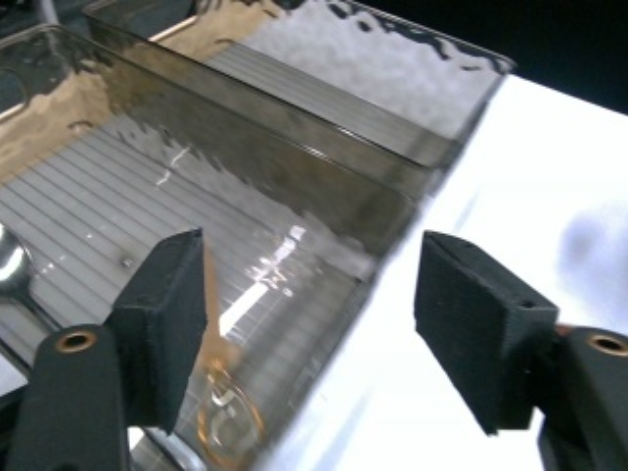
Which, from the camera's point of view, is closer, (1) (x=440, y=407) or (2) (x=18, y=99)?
(1) (x=440, y=407)

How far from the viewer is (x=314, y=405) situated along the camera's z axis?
211mm

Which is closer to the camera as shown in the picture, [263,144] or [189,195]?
[263,144]

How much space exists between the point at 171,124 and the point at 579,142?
0.341 meters

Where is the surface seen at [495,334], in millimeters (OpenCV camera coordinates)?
(31, 17, 76)

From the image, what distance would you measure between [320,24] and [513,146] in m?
0.190

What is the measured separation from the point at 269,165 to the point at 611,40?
525 millimetres

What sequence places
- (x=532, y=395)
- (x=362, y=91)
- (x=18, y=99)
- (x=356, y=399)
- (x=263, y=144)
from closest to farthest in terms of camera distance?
(x=532, y=395)
(x=356, y=399)
(x=263, y=144)
(x=18, y=99)
(x=362, y=91)

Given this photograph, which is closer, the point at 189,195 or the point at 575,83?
the point at 189,195

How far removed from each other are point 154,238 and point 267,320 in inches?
3.49

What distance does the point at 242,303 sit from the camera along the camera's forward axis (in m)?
0.238

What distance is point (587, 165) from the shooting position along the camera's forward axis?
367 millimetres

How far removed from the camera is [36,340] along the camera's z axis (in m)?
0.206

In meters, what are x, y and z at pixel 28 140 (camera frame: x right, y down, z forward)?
(-0.199, -0.067, 0.278)

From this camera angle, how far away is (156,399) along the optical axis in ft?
0.236

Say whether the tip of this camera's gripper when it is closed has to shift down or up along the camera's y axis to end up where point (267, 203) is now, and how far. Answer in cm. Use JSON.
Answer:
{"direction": "up", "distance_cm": 2.8}

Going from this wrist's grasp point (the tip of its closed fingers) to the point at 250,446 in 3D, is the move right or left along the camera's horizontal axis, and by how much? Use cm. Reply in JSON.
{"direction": "left", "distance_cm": 2.8}

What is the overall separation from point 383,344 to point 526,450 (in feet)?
0.270

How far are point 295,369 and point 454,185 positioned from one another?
190 millimetres

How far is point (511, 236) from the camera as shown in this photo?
30.5 cm

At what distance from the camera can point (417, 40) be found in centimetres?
32.8

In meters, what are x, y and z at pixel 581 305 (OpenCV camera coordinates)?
(0.165, 0.043, 0.278)

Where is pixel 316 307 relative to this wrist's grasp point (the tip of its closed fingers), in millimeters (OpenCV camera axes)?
(2, 33, 131)

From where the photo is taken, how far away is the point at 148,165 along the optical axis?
0.293 metres

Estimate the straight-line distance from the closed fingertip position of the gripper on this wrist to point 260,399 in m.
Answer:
0.122

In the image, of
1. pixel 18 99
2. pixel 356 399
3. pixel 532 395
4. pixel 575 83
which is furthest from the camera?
pixel 575 83

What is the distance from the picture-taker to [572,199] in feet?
1.109
